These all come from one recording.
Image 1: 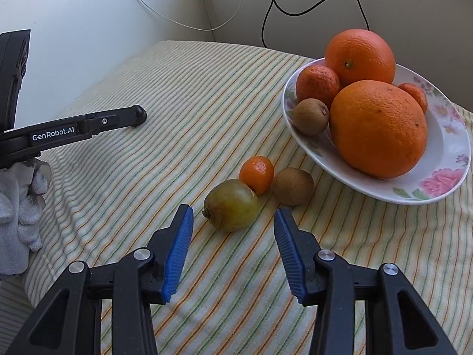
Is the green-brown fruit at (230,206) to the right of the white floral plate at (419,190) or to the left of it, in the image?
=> left
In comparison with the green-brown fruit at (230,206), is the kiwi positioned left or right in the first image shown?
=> right
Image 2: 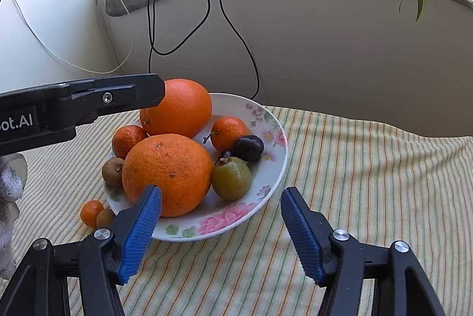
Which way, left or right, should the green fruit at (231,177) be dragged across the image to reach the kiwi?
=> left
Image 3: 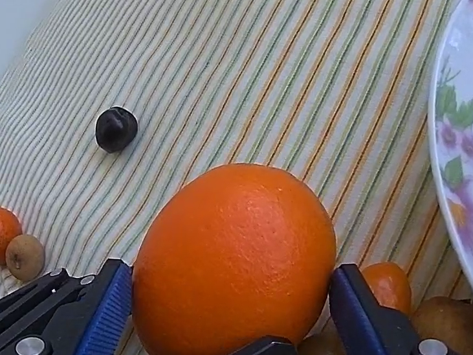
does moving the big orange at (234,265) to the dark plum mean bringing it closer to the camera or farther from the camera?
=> farther
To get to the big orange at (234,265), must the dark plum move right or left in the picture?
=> right
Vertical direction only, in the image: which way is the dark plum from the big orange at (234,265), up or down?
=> up
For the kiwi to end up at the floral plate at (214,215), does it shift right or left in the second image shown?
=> right
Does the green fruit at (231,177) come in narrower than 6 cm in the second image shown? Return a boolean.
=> true
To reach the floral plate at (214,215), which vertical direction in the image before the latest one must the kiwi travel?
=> down
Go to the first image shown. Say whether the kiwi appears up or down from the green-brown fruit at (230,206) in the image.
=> up
